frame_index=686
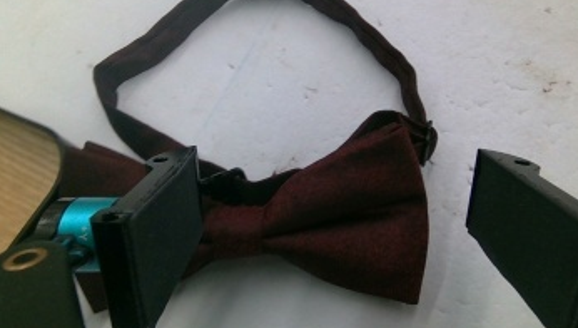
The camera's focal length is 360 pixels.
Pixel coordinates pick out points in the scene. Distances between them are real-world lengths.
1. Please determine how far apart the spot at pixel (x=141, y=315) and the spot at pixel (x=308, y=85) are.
0.114 metres
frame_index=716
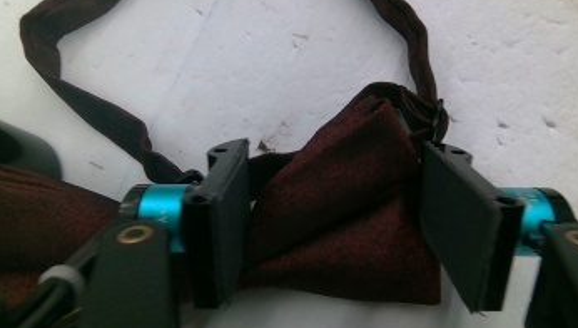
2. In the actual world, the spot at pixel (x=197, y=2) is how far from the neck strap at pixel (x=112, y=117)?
0.052 metres
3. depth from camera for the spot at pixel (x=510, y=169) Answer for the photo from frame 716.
0.106 metres
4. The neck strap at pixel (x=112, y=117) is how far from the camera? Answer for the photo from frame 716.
0.123 metres
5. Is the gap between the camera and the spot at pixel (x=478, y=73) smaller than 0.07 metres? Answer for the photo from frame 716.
No
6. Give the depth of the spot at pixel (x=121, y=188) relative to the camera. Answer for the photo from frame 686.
0.102 metres
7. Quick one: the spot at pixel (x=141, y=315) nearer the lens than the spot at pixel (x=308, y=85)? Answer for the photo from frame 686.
Yes
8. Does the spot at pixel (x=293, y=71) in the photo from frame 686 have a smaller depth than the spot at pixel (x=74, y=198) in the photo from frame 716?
No
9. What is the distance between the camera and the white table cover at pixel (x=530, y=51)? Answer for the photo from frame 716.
0.114 metres
